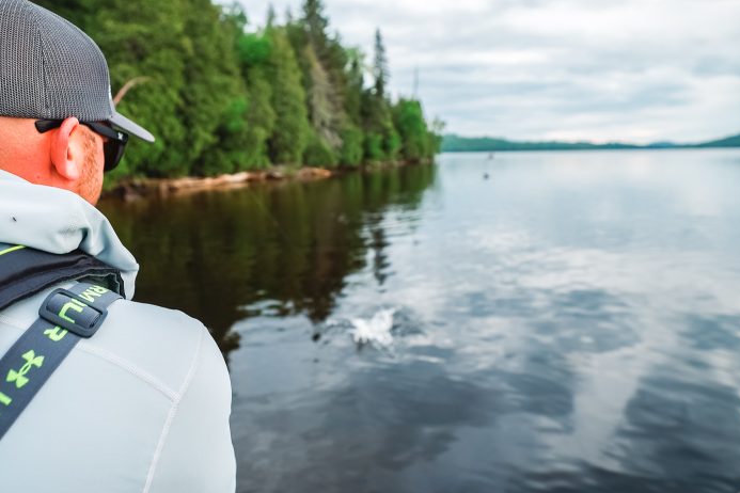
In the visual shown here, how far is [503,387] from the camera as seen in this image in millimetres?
7661

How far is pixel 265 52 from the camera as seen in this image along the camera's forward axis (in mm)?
53035

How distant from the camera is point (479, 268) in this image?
15521 mm

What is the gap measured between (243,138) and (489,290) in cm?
3796

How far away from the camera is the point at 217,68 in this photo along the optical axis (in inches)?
1712

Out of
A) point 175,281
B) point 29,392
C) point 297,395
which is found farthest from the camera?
point 175,281

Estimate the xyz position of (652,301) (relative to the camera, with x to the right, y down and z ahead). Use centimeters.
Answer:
(626, 122, 1218)

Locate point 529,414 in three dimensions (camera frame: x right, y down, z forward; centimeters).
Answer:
(205, 220, 699)

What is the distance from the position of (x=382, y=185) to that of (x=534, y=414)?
4437 centimetres

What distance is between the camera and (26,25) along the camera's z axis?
51.1 inches

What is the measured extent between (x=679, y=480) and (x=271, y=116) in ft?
162

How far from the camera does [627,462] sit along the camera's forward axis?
610 centimetres

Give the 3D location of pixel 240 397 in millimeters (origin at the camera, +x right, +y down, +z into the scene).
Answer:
(-1821, 2103, 7074)

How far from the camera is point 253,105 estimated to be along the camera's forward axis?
48812 millimetres

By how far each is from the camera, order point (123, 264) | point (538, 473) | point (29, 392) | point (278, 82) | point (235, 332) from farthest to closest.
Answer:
point (278, 82)
point (235, 332)
point (538, 473)
point (123, 264)
point (29, 392)

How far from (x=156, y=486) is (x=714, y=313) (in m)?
13.1

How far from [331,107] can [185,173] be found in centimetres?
3270

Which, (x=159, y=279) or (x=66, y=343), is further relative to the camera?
(x=159, y=279)

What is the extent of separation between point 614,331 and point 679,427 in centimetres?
341

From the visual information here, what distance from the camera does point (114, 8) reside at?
35348 mm

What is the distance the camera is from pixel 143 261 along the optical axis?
47.9 feet

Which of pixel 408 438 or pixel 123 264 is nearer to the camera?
pixel 123 264

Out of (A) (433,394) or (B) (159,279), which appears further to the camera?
(B) (159,279)
